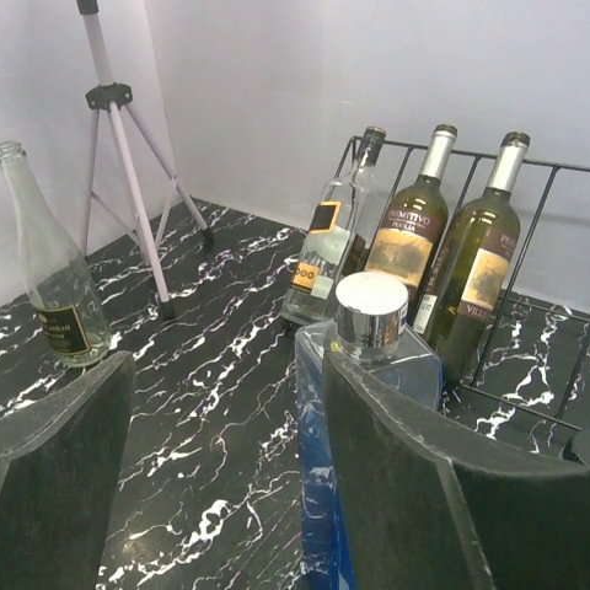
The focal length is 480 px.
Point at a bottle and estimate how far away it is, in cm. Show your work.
Pixel: (57, 277)
Endpoints: (7, 142), (88, 364)
Apparent size = √((88 − 7)² + (364 − 142)²) = 236 px
Physical size ≈ 29.6 cm
Depth = focal length × physical size ÷ apparent size = 480 × 29.6 ÷ 236 = 60.2 cm
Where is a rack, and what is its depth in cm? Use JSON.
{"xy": [418, 146], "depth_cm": 63.3}
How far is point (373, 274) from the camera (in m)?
0.24
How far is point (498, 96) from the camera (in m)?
0.60
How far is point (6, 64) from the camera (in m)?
0.74
